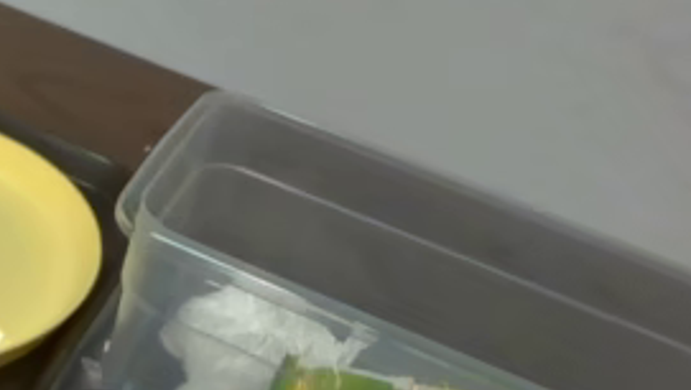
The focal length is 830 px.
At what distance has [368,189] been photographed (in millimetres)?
370

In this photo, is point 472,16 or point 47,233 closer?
point 47,233

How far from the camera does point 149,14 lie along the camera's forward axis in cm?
60.1

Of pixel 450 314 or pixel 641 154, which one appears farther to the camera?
pixel 641 154

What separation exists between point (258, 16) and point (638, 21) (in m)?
0.25

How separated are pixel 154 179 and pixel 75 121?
24.0 centimetres

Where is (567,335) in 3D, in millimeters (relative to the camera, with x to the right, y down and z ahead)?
(95, 61, 388)

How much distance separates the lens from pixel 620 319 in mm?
382

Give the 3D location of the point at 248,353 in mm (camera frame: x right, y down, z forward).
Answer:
(-40, 64, 334)

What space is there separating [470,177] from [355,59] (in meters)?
0.12

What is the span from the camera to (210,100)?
13.42 inches

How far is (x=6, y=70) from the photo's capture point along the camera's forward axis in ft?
1.70

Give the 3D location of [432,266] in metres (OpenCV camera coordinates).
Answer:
(0.036, 0.032, 0.381)

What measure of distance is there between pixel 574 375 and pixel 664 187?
0.26 metres

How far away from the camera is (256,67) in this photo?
0.61m

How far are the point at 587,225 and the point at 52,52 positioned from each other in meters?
0.41

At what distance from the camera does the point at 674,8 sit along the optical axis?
56.5cm

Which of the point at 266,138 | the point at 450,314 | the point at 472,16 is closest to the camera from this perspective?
the point at 266,138

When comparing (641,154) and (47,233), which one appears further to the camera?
(641,154)

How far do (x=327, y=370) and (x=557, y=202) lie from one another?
34.2 centimetres

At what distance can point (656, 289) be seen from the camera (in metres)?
0.38

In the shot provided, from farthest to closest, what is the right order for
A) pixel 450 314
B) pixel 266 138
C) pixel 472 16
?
pixel 472 16 → pixel 450 314 → pixel 266 138

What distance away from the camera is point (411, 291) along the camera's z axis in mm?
388
